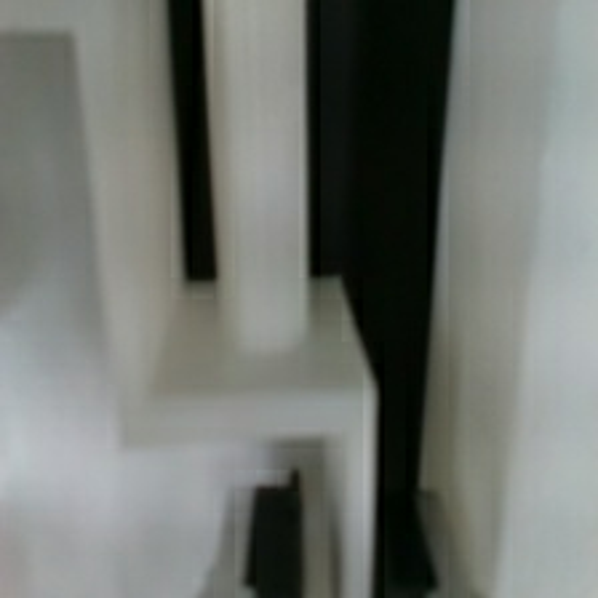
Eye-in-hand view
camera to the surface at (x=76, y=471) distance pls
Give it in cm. 9.9 cm
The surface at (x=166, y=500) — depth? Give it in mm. 100 mm
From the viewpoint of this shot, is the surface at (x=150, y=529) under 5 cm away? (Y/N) N
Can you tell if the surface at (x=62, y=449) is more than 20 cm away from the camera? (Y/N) N
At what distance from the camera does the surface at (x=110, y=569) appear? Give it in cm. 10.4 cm
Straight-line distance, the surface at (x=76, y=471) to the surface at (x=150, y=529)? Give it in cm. 1.9 cm
